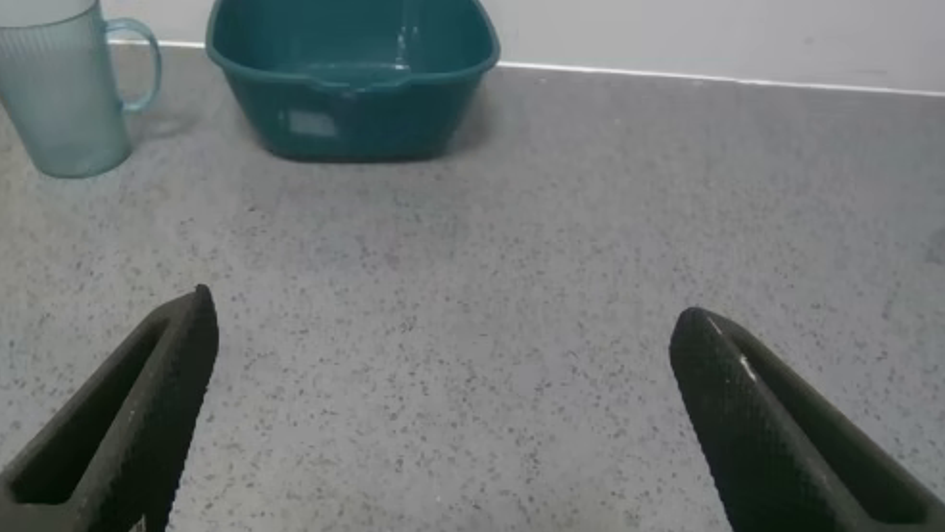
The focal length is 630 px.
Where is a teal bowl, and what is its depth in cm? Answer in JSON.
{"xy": [354, 70], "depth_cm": 56.9}
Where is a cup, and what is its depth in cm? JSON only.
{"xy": [39, 35], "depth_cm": 37.5}
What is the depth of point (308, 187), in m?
0.459
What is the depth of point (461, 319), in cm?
37.1
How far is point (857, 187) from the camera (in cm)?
49.5
